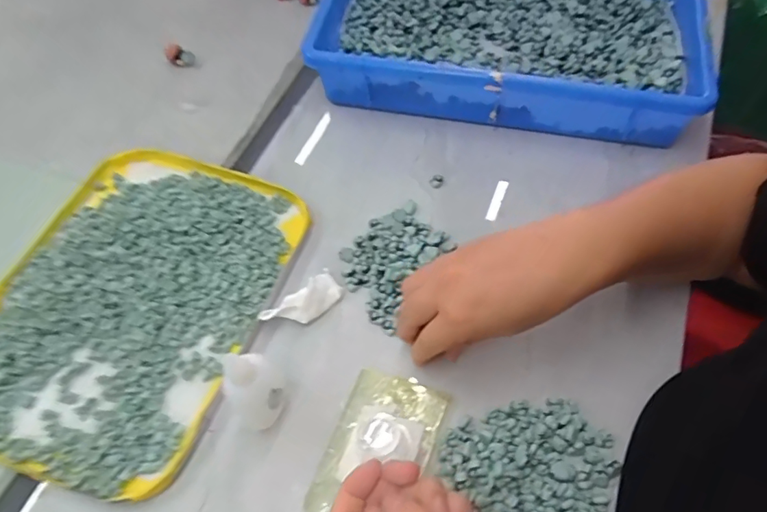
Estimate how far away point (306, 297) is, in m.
0.379
